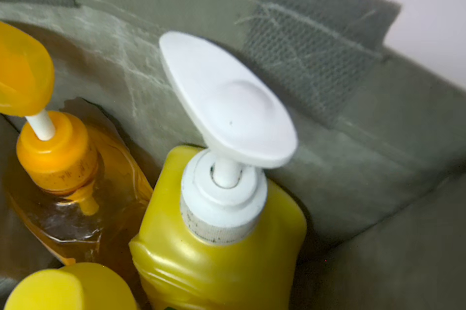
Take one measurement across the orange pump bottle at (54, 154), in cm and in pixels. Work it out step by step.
Actual span ≈ 7.3 cm
Opposite edges: (5, 186), (108, 120)
Span in pixels = sqrt((108 - 5)^2 + (186 - 120)^2) = 122 px
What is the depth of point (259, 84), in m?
0.10
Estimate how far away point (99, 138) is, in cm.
19.0
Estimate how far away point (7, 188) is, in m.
0.20
